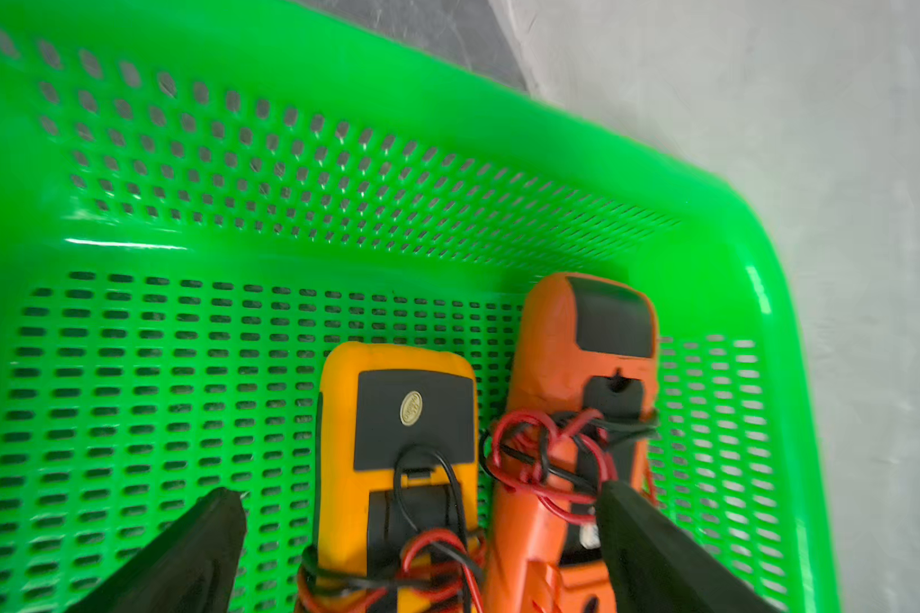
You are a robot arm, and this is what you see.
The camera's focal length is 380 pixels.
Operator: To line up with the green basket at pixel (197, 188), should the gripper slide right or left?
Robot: left
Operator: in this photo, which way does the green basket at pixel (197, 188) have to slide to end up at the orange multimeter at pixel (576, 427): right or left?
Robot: right
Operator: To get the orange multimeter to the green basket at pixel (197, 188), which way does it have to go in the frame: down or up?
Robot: up
